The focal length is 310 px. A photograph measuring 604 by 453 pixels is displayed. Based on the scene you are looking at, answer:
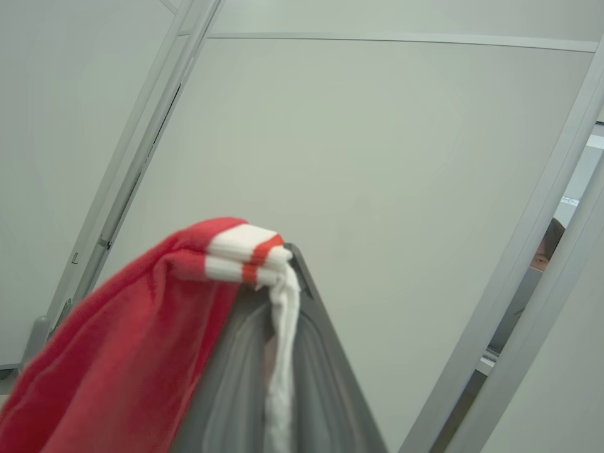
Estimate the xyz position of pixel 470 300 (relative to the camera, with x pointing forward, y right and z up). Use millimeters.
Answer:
(438, 222, -98)

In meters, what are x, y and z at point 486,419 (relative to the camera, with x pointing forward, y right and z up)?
(0.379, 0.213, -0.225)

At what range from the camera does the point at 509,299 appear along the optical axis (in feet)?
1.28

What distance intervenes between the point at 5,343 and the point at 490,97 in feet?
4.21

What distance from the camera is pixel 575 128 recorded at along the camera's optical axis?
0.40 metres

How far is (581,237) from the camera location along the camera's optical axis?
15.31 inches

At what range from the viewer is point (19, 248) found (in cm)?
72.8

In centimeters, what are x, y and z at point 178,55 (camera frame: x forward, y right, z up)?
(76.2, -31.6, 44.2)

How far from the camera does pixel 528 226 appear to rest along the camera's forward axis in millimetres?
394

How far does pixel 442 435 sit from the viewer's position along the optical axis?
1.290 ft

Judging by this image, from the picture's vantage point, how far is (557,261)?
0.39 meters

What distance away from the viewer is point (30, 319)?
81.5 cm

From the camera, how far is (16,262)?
0.73 m
